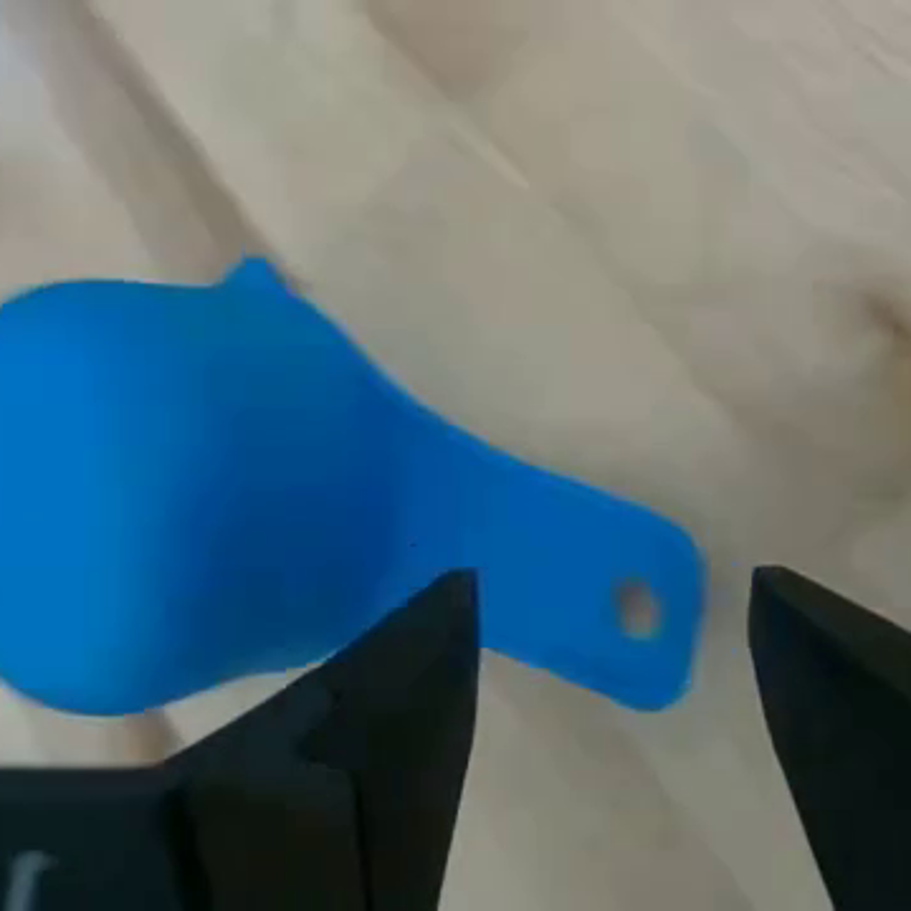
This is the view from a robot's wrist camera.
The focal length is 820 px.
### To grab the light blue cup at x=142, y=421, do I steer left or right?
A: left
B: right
A

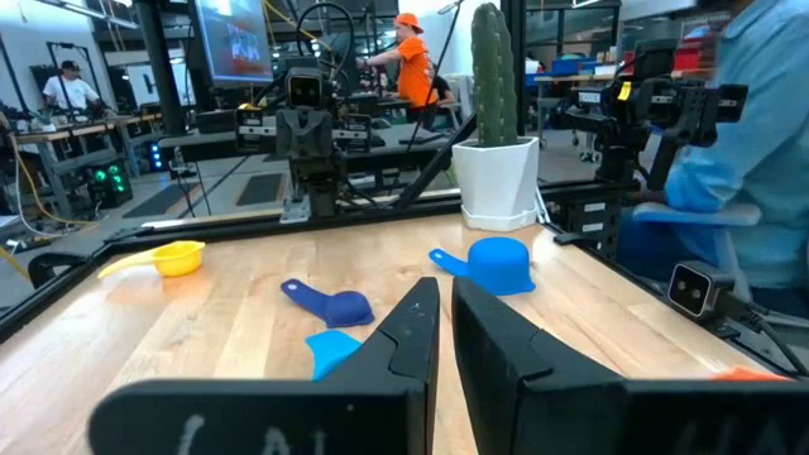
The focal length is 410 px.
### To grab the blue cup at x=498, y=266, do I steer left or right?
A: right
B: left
A

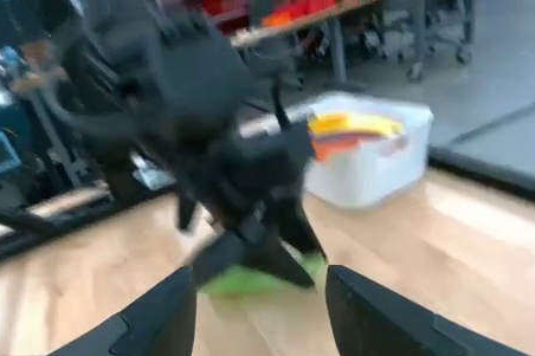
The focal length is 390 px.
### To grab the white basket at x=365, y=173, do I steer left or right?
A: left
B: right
B

